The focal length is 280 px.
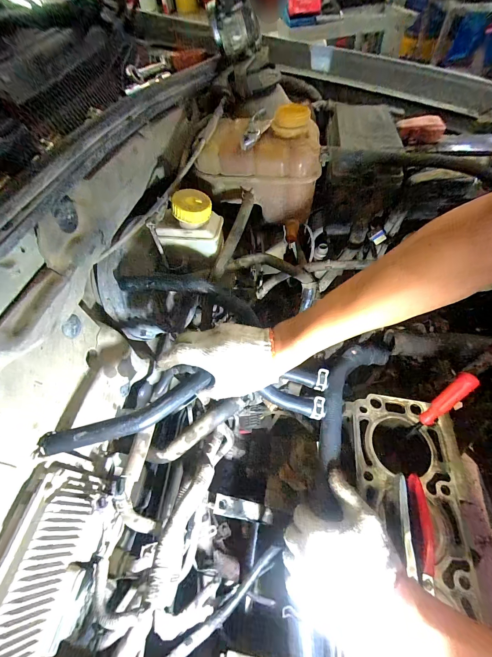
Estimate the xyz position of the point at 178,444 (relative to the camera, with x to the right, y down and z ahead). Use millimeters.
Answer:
(-104, 179, 438)

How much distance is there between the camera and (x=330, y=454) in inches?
15.74

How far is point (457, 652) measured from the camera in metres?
0.200

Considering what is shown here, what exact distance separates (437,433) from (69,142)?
565 mm

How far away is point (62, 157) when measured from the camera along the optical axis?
244mm

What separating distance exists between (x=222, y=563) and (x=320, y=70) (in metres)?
1.102

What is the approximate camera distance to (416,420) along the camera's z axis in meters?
0.428

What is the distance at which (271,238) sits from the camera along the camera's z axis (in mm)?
580

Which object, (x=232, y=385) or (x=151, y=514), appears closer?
(x=232, y=385)

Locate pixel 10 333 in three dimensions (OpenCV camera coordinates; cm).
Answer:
(-18.5, 0.4, 22.2)

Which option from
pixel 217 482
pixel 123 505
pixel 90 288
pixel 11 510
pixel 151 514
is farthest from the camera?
pixel 217 482

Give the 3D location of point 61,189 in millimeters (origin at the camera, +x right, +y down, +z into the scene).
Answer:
(-161, -121, 247)

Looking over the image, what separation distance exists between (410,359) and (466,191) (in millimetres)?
269

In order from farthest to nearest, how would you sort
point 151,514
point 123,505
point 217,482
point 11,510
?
point 217,482
point 151,514
point 123,505
point 11,510

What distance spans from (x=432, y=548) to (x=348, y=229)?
1.578 ft

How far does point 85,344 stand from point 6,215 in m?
0.206

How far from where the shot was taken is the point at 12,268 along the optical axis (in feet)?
0.746

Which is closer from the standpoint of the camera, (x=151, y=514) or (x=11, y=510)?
(x=11, y=510)

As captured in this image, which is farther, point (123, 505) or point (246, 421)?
point (246, 421)

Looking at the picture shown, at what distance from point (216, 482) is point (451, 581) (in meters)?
0.486

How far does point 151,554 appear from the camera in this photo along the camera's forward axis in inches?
16.02

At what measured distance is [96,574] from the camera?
0.343 metres

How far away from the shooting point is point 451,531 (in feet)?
1.154
